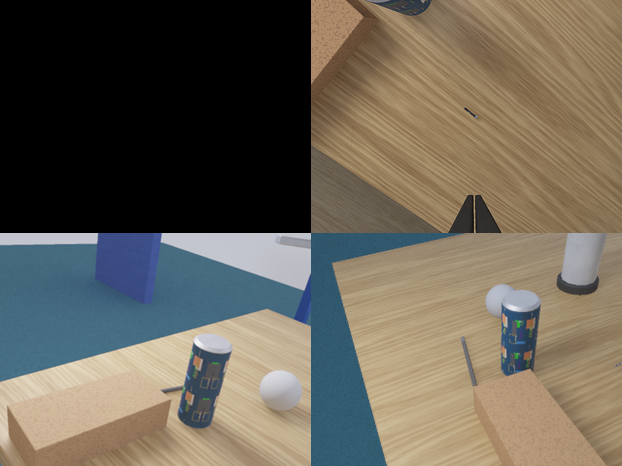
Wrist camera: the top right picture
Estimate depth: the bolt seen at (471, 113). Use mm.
349 millimeters
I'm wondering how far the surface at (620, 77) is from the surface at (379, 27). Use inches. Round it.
12 inches
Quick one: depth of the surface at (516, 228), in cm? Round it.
41 centimeters
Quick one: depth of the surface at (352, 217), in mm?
587 millimeters
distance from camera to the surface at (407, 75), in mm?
339 millimeters
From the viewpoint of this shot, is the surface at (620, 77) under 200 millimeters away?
no
